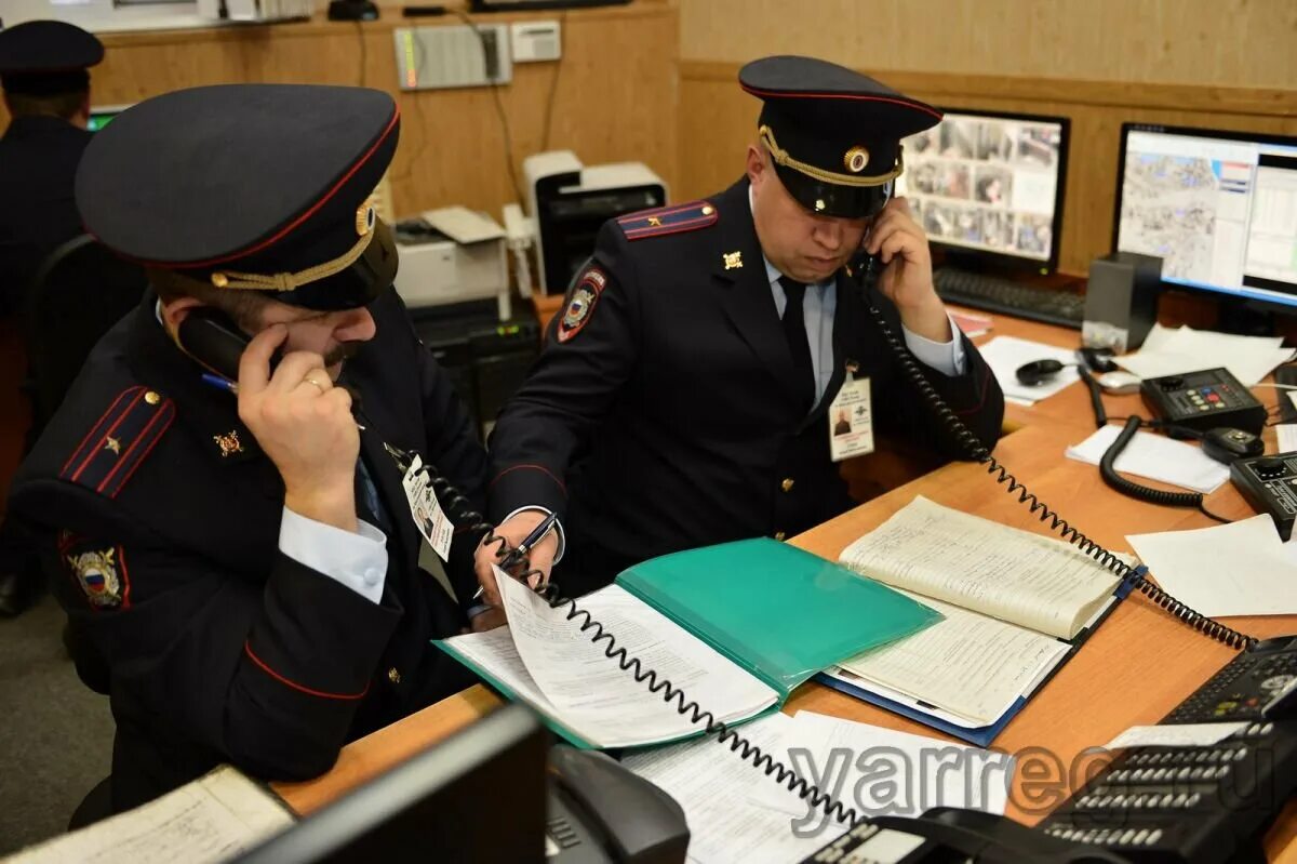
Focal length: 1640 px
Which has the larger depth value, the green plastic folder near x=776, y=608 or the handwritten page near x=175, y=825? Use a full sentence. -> Of the green plastic folder near x=776, y=608 and the handwritten page near x=175, y=825, the camera is farther from the green plastic folder.
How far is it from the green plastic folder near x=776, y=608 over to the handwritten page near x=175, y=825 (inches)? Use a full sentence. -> The green plastic folder near x=776, y=608 and the handwritten page near x=175, y=825 are 25.0 in apart.
